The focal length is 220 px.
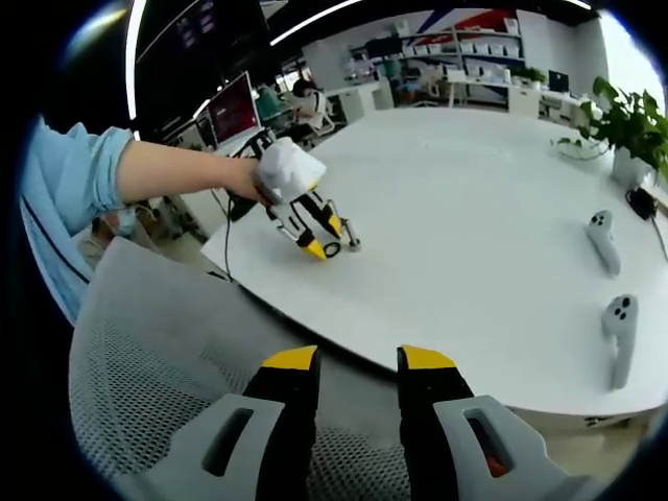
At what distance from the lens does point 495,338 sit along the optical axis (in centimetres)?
20.2

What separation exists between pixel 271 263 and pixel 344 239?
15.1 centimetres

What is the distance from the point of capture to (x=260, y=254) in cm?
44.6

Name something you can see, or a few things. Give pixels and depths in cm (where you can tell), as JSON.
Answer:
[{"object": "large white oval bench", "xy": [501, 271], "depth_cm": 25.6}, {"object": "grey mesh chair", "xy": [146, 376]}, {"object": "potted plant", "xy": [626, 129]}]

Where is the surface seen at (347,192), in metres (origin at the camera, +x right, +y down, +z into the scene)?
(-0.004, -0.138, 0.511)

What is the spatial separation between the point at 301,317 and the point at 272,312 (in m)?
0.08

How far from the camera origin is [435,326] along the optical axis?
0.791 ft

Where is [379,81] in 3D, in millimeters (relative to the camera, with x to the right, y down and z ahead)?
(579, -3184, 3239)

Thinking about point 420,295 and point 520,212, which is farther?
point 520,212

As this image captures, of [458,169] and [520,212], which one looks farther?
[458,169]

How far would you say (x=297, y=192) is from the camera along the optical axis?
26.0 cm

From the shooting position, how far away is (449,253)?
30.8 cm

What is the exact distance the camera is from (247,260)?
0.45 meters

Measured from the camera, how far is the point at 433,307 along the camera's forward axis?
0.26m

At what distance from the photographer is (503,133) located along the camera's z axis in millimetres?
559

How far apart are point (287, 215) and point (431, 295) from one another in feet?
0.75

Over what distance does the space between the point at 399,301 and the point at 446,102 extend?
496.6cm

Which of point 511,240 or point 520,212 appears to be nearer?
point 511,240
